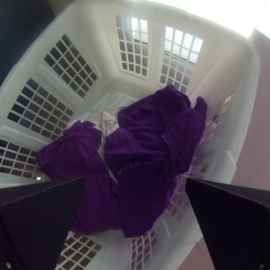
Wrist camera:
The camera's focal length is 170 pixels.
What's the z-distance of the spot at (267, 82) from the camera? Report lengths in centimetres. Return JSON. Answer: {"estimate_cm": 23.5}
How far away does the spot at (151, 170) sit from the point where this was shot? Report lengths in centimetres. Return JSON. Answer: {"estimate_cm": 35.3}
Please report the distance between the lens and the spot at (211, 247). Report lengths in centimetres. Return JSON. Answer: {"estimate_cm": 7.1}
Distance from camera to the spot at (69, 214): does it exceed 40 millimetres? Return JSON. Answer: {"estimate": true}
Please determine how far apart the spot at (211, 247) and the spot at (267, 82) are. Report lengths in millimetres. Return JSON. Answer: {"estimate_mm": 302}
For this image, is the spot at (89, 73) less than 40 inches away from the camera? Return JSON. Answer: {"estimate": true}
